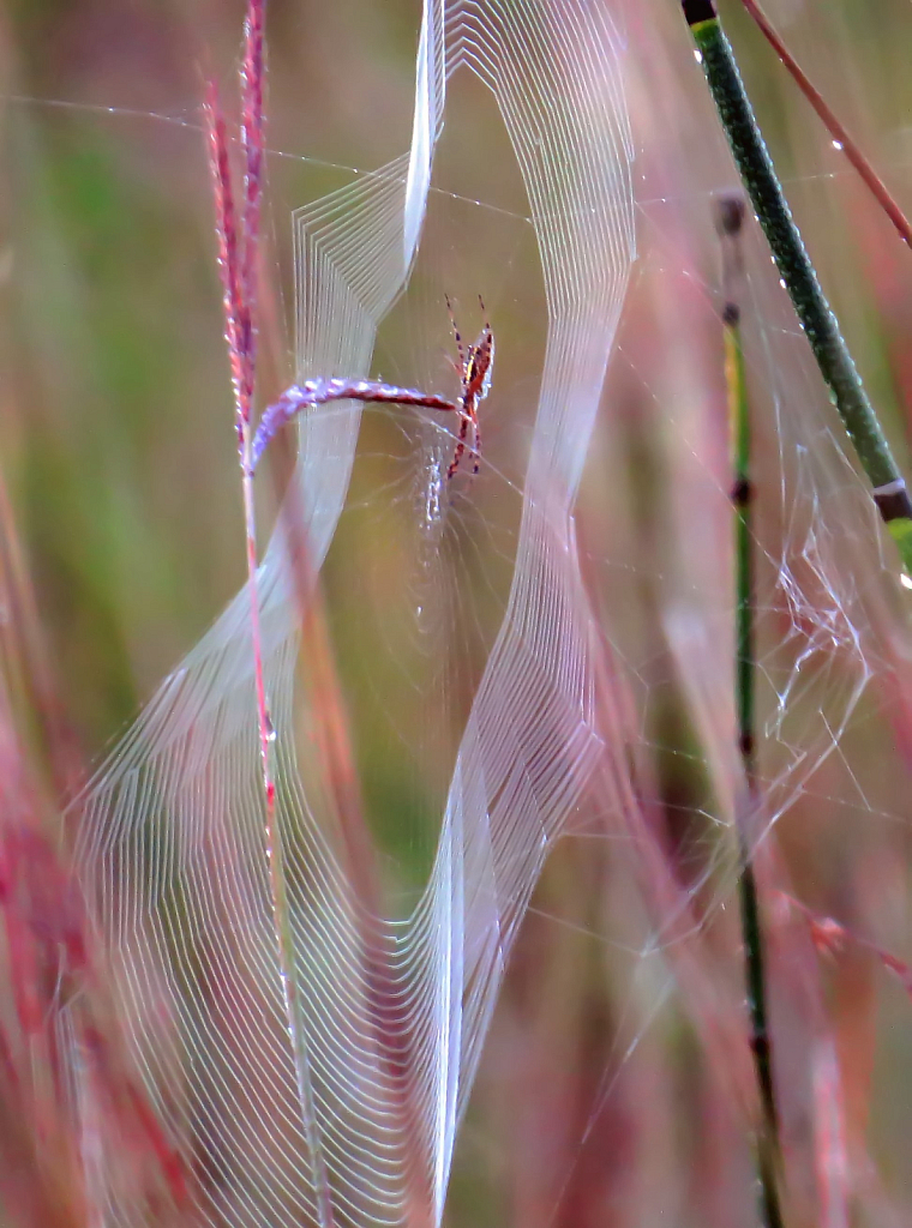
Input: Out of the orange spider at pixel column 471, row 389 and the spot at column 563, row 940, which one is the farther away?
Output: That's the orange spider at pixel column 471, row 389.
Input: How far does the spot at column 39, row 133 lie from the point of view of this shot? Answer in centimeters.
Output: I'd estimate 24.8 centimetres.
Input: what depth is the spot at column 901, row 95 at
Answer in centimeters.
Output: The spot at column 901, row 95 sits about 24.0 centimetres away.
